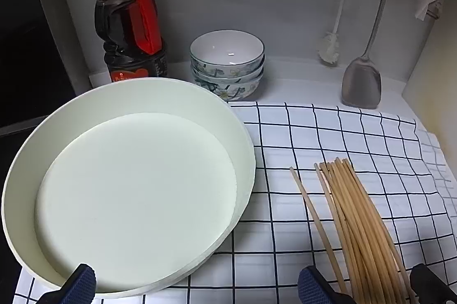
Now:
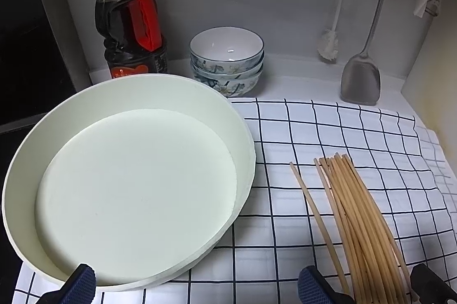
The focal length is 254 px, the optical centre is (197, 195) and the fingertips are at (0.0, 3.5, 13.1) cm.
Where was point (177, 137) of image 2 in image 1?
[176, 142]
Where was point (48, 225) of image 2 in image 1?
[48, 229]
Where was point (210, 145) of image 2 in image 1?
[209, 149]
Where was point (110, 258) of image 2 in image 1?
[109, 262]
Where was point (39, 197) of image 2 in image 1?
[38, 201]
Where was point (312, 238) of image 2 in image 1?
[311, 243]
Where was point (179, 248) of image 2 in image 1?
[179, 252]
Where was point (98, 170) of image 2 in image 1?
[98, 175]
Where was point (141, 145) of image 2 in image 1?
[140, 149]
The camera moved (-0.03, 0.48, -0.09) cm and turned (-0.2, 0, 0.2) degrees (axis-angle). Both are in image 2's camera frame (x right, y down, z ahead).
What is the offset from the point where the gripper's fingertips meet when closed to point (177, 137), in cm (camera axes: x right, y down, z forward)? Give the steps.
In image 1: (176, 142)
Lens distortion: small
Without the rotation = (176, 142) rotated by (0.2, 0, -0.2) degrees = (176, 141)
Disparity in y = 141 - 137 = 4 px, too small to triangulate
Depth by eye ≈ 32.9 cm
Right of the camera ≈ -2.6 cm
Down from the camera ≈ -7.7 cm
Offset = (right, down, depth) - fingertips = (-2.6, -7.7, 32.9) - (0.0, 3.5, 13.1) = (-2.6, -11.2, 19.8) cm
If I closed now, would that point be between the fingertips? no
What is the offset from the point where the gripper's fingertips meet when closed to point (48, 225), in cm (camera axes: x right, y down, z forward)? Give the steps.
In image 1: (48, 229)
Lens distortion: too large to triangulate
Depth by eye ≈ 26.8 cm
Right of the camera ≈ -18.0 cm
Down from the camera ≈ 3.6 cm
Offset = (right, down, depth) - fingertips = (-18.0, 3.6, 26.8) - (0.0, 3.5, 13.1) = (-18.0, 0.1, 13.7) cm
If I closed now, would that point be between the fingertips? no
